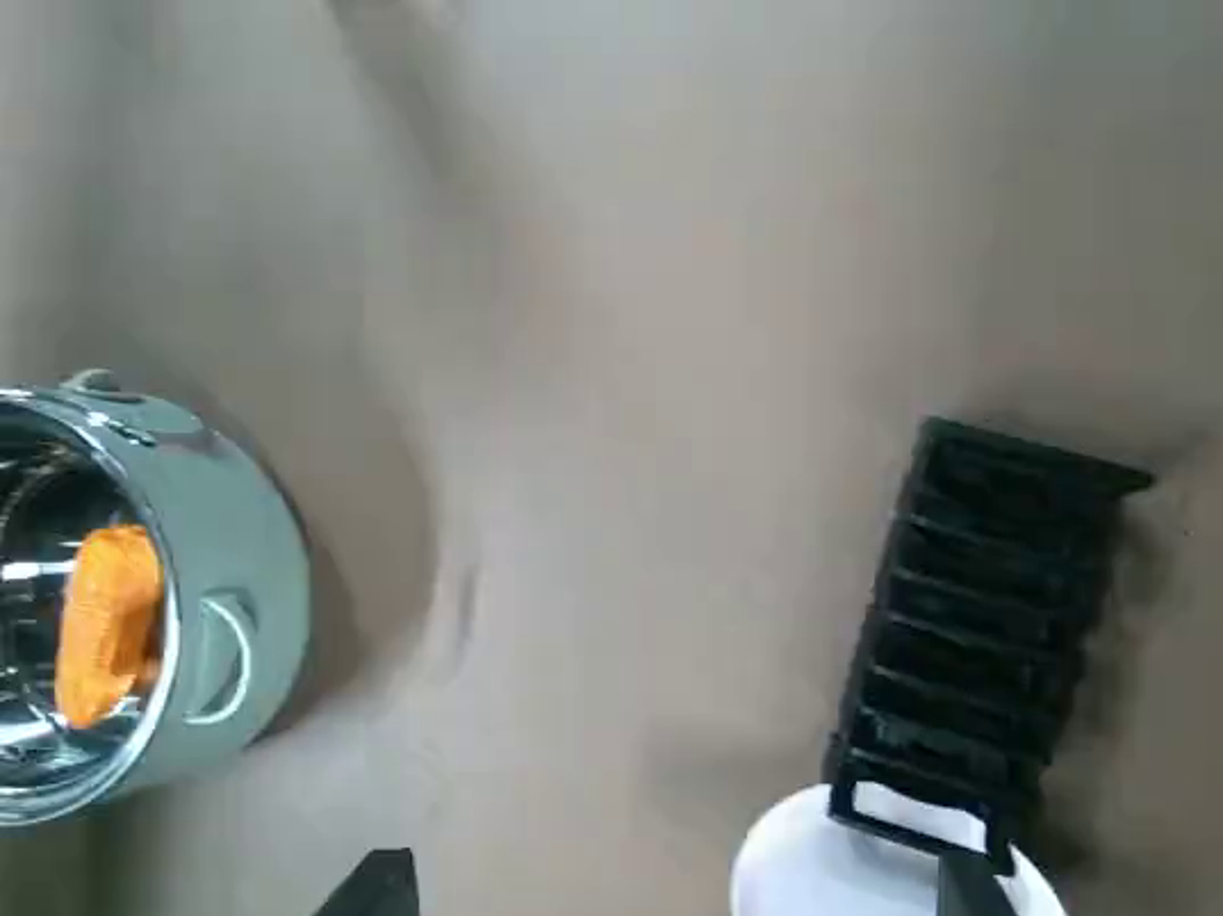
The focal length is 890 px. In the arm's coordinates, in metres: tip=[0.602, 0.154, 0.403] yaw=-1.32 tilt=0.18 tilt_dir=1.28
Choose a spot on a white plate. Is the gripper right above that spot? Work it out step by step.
White plate: pixel (832, 901)
Going straight down, the gripper lands at: (818, 620)
Error right in the image ≈ 0.010 m
Error up in the image ≈ -0.147 m
Image right, in the arm's axes = (cos(yaw), sin(yaw)) = (cos(-1.32), sin(-1.32)) = (0.248, -0.969)
Image up, in the arm's axes = (-sin(yaw), cos(yaw)) = (0.969, 0.248)
Move = error right × image right + error up × image up = 0.010 × (0.248, -0.969) + (-0.147) × (0.969, 0.248) = (-0.140, -0.046) m
Target = tip + move = (0.602, 0.154) + (-0.140, -0.046) = (0.462, 0.108) m
Distance to move = √((-0.140)² + (-0.046)²) = 0.147 m
Lined up (within 0.02 m)? 0.147 ≥ 0.02, so no
